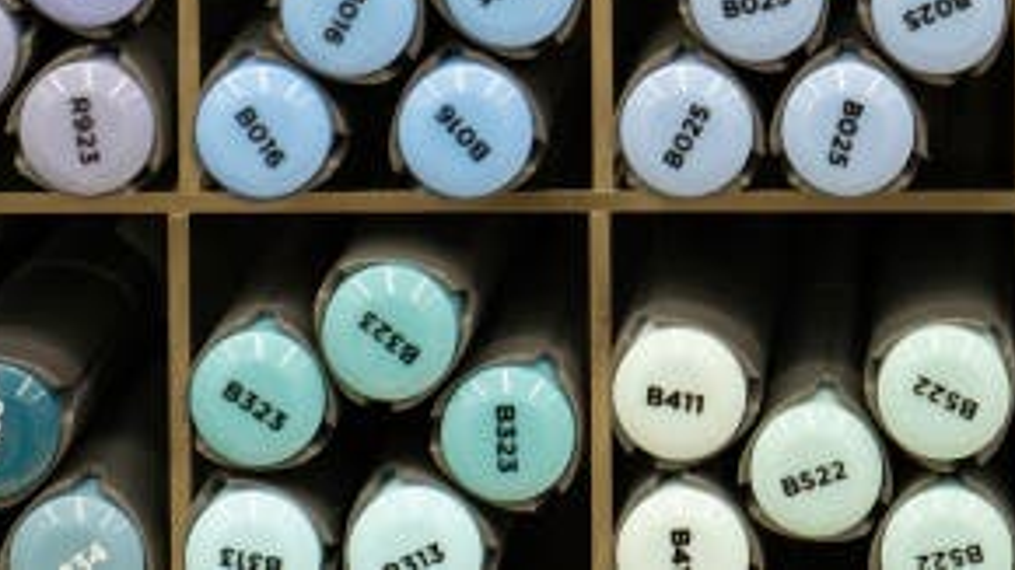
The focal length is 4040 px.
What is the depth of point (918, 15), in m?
0.429
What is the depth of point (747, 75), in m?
0.442
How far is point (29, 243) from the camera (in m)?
0.472
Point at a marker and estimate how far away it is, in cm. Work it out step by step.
Location: (817, 407)
Endpoints: (810, 540), (824, 232)
Apparent size = sqrt((824 - 810)^2 + (540 - 232)^2) = 308 px
Real size ≈ 3.3 cm
Distance = focal length * real size / apparent size = 4040 * 3.3 / 308 = 43.3 cm
